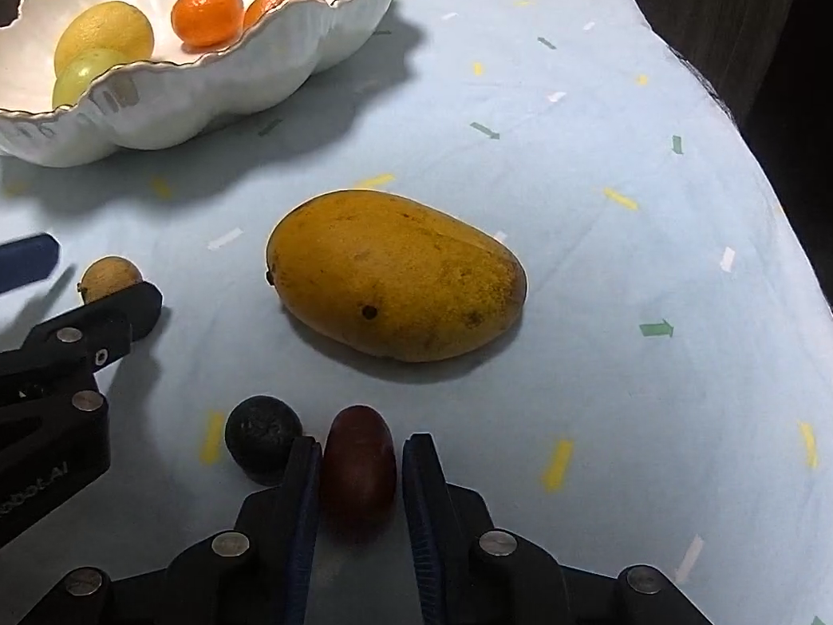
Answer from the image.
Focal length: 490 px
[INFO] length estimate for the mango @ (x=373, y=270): 2.8 inches
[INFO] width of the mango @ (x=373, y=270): 1.8 inches
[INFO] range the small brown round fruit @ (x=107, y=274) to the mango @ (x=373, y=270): 3.6 inches
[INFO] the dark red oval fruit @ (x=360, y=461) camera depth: 4.4 inches
